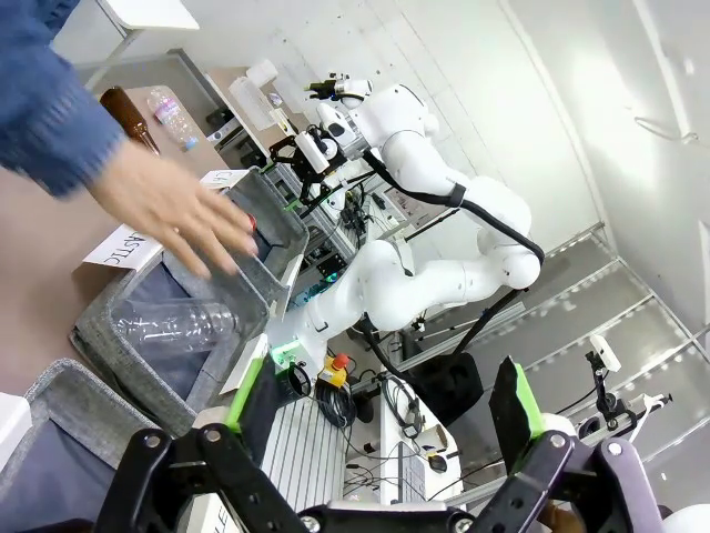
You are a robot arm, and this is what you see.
depth check: the spot at (661,40) vs the spot at (129,240), which is farther
Answer: The spot at (661,40) lies farther out.
Check whether the distance from the camera to the spot at (178,452) exceeds 0.2 metres. Return a boolean.
Answer: False
I need to know: is the spot at (373,199) nearer the camera than the spot at (139,215) is? Return a boolean.
Answer: False
Estimate, in the real 3D scene, the distance from the spot at (589,282) to the spot at (661,40).
Answer: Straight line: 2.27 metres.
Estimate the camera's range to the spot at (589,282).
Answer: The camera is 3.19 metres from the spot at (589,282).
